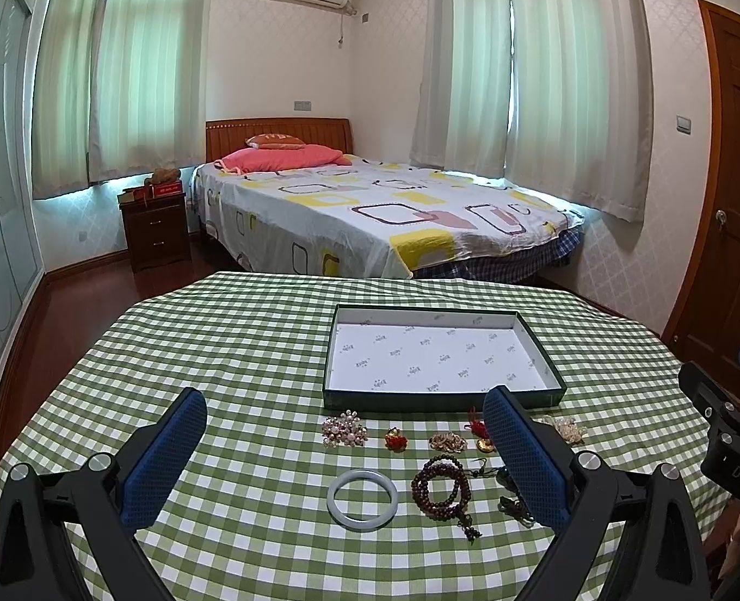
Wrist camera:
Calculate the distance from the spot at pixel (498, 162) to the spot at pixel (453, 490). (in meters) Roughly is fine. Around 2.04 m, point to point.
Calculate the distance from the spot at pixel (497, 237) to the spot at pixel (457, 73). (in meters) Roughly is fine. Around 1.48 m, point to point.
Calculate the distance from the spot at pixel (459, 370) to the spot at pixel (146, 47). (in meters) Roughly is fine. Around 2.70 m, point to point.
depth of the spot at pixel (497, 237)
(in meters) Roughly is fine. Close to 1.07 m.
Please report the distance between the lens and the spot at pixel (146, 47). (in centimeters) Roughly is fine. Depth: 144 cm.
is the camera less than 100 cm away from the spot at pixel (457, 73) No
